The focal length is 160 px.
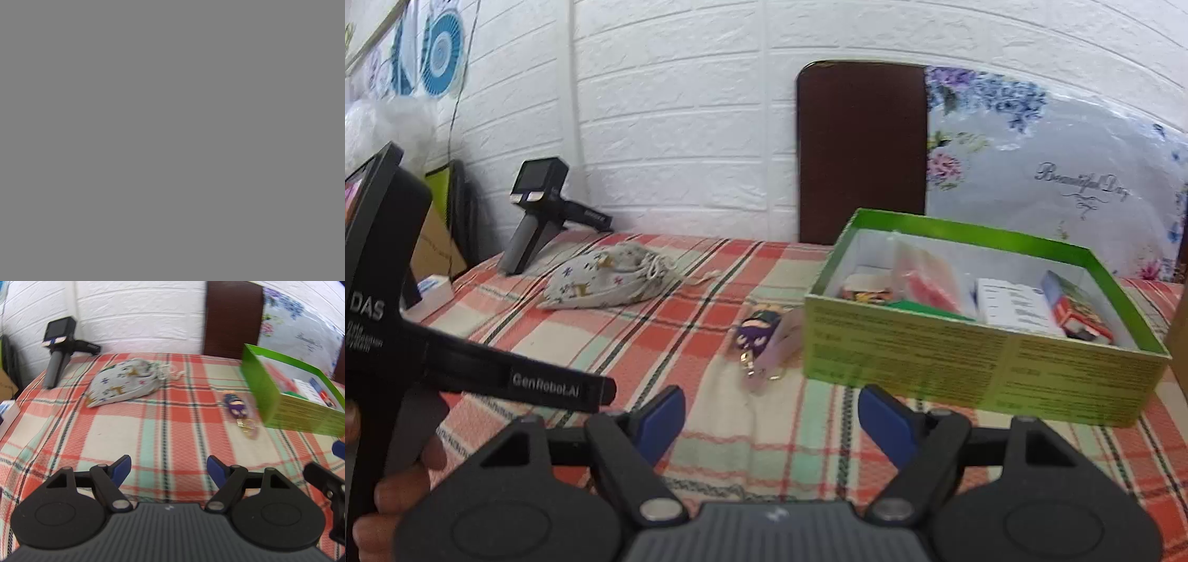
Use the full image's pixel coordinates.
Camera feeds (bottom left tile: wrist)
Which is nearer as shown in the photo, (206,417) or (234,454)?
(234,454)

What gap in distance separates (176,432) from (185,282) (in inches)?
14.61

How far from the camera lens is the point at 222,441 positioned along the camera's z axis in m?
0.200

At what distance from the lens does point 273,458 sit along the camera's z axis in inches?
6.99

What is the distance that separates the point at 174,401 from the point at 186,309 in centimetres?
27.5

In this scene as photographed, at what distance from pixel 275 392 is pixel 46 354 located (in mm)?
640

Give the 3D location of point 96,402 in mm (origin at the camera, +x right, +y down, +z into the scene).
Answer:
(-111, -27, 232)

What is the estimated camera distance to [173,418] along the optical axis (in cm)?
23.0

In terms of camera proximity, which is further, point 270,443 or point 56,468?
point 270,443

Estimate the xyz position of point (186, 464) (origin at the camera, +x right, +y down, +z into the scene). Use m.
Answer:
(0.022, 0.050, 0.179)

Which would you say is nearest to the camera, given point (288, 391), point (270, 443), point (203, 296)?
point (270, 443)

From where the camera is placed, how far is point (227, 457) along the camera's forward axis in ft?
0.602

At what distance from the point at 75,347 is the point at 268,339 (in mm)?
525

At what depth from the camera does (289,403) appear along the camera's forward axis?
0.582ft

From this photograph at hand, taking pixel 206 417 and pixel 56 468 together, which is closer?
pixel 56 468

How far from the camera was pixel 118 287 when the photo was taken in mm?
295

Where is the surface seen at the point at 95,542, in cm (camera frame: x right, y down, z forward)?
(-2.3, 3.9, 3.7)

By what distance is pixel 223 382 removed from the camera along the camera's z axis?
0.999 ft

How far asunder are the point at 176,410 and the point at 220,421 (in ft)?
0.229

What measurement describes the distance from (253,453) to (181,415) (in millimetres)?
115

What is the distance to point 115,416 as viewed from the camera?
22.9 centimetres

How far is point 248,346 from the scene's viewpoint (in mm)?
295

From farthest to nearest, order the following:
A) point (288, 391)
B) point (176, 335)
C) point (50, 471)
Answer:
point (176, 335) → point (288, 391) → point (50, 471)
